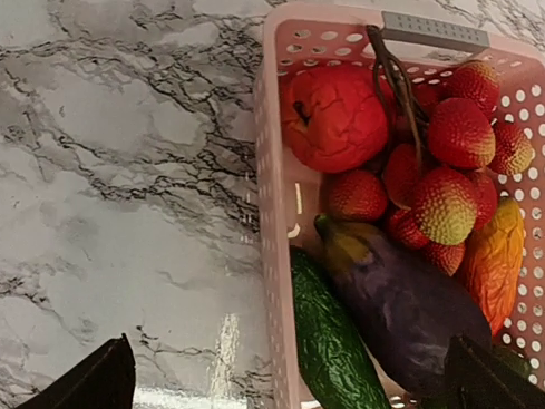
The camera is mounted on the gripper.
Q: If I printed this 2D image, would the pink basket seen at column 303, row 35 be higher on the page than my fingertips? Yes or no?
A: Yes.
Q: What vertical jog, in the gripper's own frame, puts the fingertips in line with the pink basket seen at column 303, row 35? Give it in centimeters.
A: It's 7.2 centimeters up in the gripper's frame.
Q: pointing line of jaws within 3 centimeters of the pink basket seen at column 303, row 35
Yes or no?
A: No
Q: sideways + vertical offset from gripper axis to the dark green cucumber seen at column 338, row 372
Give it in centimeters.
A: It's 3.0 centimeters right and 10.3 centimeters down.
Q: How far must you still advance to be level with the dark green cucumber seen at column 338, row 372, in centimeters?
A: 6.6 centimeters ahead.
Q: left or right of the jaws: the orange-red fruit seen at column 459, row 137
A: It's right for the orange-red fruit seen at column 459, row 137.
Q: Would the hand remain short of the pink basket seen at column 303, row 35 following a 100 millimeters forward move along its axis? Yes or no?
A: Yes
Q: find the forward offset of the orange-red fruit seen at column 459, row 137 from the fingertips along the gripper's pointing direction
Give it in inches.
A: 4.1 inches or so.
